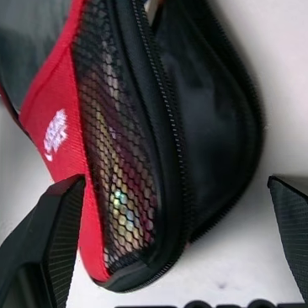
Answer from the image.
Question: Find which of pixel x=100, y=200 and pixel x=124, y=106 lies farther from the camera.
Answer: pixel x=100, y=200

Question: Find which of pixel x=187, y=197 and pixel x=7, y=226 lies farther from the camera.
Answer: pixel x=7, y=226

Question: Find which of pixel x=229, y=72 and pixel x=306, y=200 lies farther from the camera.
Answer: pixel x=229, y=72

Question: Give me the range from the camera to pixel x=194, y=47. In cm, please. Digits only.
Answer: 15.2

